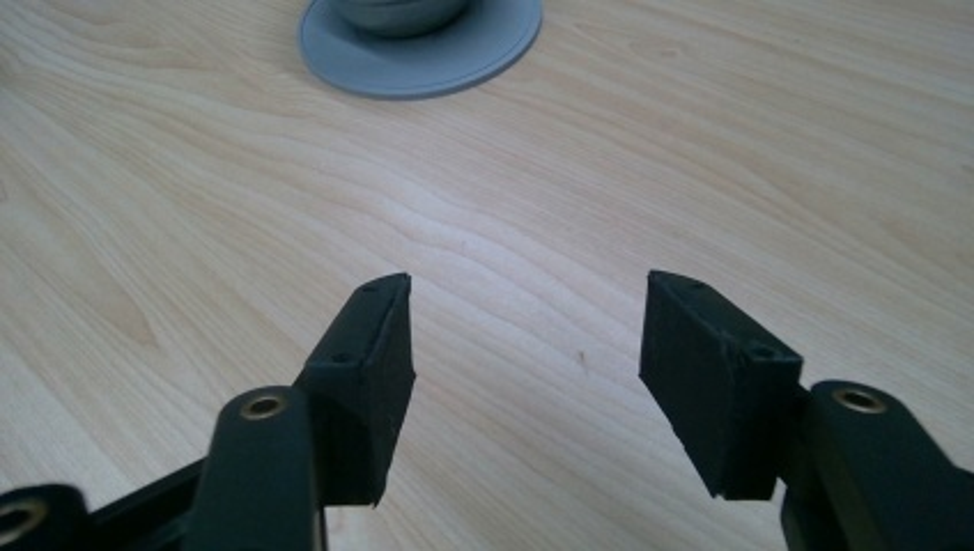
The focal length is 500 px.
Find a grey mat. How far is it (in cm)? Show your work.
Position in the image: (460, 60)
Opposite edges: (299, 49), (527, 49)
Apparent size = 527 − 299 = 228 px
Real size ≈ 14.4 cm
Distance from the camera = focal length × real size ÷ apparent size = 500 × 14.4 ÷ 228 = 31.6 cm
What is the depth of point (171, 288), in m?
0.233
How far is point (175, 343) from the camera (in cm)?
21.8
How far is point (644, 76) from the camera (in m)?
0.288
